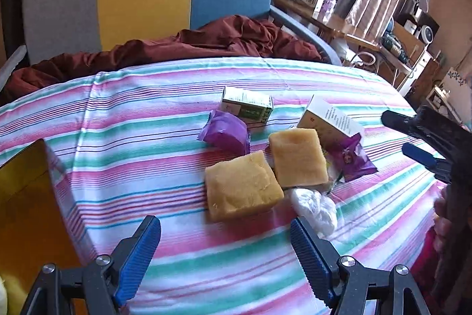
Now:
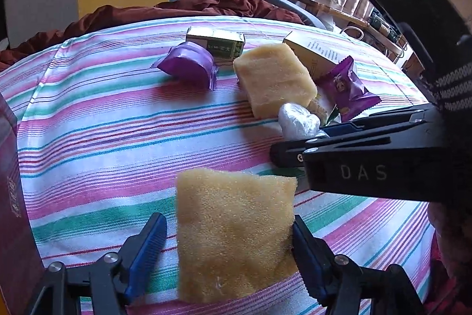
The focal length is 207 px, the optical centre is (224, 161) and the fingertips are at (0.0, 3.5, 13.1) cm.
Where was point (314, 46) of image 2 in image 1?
[331, 115]
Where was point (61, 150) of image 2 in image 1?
[125, 210]
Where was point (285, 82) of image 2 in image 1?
[307, 171]
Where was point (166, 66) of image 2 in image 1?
[211, 139]
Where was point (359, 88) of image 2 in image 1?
[362, 159]
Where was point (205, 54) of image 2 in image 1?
[240, 125]
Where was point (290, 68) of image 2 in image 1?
[312, 157]
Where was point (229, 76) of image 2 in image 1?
[259, 141]
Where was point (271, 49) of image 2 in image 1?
[299, 135]
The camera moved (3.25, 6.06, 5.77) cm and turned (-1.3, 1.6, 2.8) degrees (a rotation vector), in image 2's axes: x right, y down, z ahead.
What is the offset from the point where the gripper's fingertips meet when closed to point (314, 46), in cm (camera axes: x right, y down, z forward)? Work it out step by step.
Same point in image 1: (331, 115)
Lens distortion: too large to triangulate
Estimated depth ~ 20.4 cm
Right of the camera ~ 10.9 cm
Down from the camera ~ -13.8 cm
From the fingertips = (right, down, depth) - fingertips = (10.9, -13.8, 20.4) - (0.0, 3.5, 13.1) = (10.9, -17.3, 7.3) cm
Between the fingers? no
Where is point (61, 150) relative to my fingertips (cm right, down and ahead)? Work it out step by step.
Same point in image 1: (125, 210)
Lens distortion: too large to triangulate
Estimated depth ~ 13.4 cm
Right of the camera ~ -13.8 cm
Down from the camera ~ -0.9 cm
From the fingertips = (right, down, depth) - fingertips = (-13.8, -0.9, 13.4) - (0.0, 3.5, 13.1) = (-13.8, -4.4, 0.3) cm
Between the fingers? no
